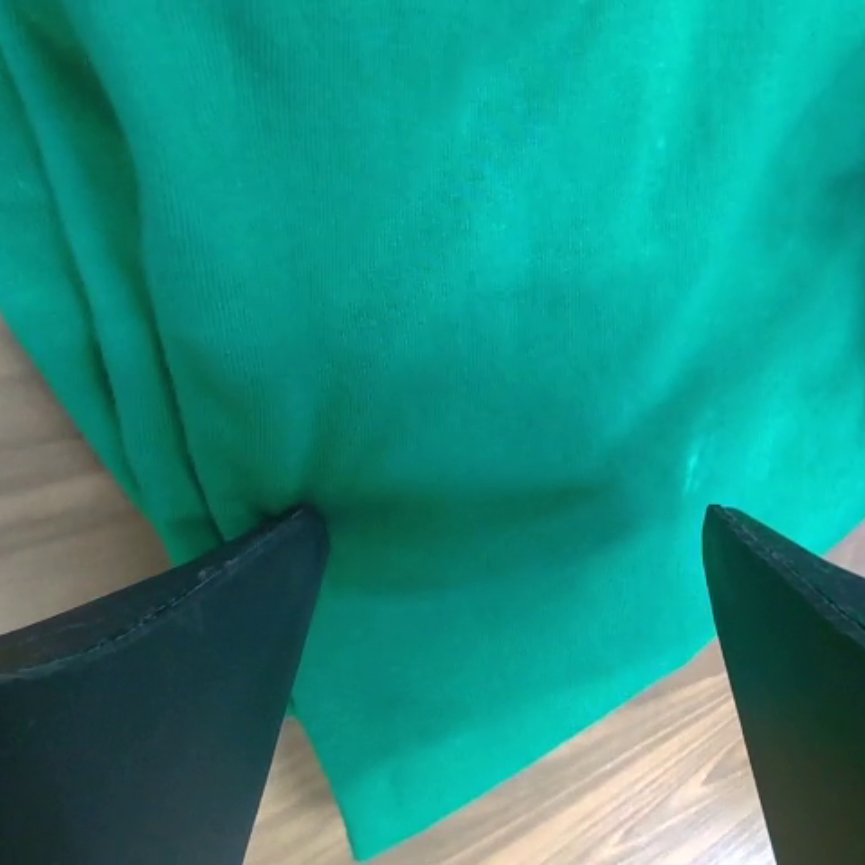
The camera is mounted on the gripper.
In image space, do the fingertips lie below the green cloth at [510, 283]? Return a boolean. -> True
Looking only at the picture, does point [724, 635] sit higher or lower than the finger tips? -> Lower
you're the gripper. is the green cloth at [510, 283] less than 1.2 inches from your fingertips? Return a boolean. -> False
